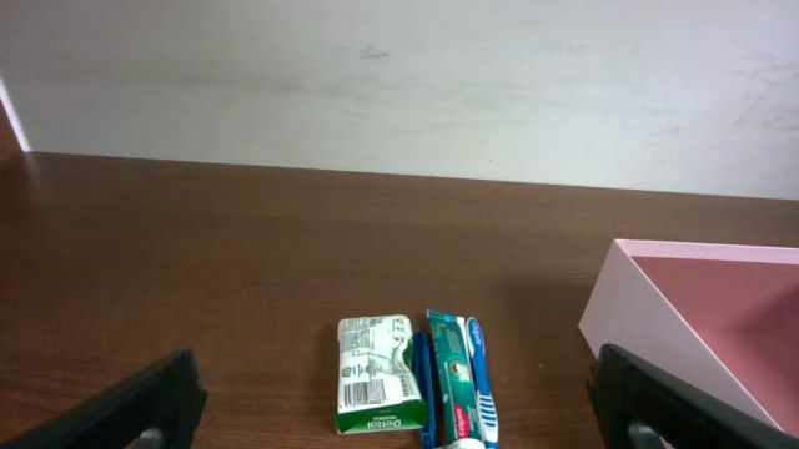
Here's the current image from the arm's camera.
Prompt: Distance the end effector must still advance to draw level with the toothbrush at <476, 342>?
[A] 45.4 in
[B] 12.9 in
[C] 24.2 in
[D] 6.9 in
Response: [D]

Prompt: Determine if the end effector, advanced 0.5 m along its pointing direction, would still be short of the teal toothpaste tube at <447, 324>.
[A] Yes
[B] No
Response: [B]

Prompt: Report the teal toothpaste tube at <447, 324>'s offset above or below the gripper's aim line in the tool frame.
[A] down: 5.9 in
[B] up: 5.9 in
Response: [A]

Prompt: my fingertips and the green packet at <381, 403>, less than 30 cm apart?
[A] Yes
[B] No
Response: [A]

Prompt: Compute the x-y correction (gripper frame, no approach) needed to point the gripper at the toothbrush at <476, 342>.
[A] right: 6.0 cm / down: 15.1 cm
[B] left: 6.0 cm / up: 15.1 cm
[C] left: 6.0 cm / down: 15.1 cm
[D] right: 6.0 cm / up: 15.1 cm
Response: [A]

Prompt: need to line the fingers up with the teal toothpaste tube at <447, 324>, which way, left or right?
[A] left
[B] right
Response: [B]

